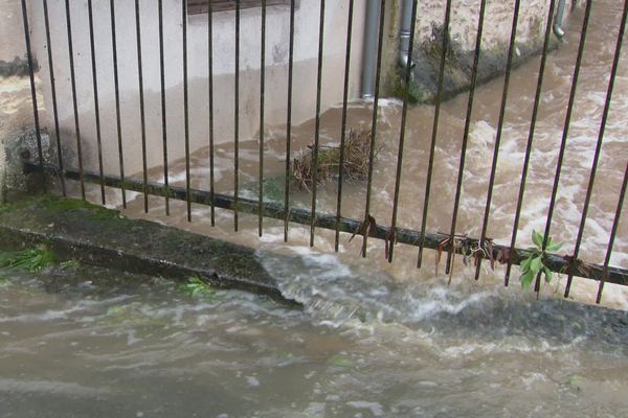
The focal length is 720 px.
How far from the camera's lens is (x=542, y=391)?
317 centimetres

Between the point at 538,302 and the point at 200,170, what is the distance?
2964 mm

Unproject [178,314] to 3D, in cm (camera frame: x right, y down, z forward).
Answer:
(-69, 53, 367)

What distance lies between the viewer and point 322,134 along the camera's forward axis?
6.88 meters

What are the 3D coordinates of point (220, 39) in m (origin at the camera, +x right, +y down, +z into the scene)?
(-0.77, -1.39, 5.92)

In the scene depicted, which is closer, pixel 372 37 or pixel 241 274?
pixel 241 274

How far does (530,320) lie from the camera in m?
3.72

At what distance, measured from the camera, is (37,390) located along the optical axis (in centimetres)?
296

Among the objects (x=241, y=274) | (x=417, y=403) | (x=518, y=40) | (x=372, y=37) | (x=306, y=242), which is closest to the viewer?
(x=417, y=403)

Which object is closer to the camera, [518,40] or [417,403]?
[417,403]

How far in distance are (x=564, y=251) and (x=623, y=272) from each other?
161cm

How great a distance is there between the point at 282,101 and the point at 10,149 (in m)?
2.94

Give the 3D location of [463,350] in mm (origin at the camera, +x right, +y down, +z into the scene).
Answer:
(718, 683, 3486)

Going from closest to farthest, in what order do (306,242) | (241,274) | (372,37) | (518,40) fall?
(241,274) < (306,242) < (372,37) < (518,40)

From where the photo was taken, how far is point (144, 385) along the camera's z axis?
3.05m

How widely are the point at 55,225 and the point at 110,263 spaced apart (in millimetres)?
430

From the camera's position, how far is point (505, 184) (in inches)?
245

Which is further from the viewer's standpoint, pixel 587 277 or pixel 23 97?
pixel 23 97

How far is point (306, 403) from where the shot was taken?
2992mm

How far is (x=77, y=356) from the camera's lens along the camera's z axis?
128 inches

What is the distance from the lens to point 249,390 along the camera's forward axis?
307 cm

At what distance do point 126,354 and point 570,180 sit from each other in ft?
14.7

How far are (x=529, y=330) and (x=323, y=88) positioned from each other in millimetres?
4314
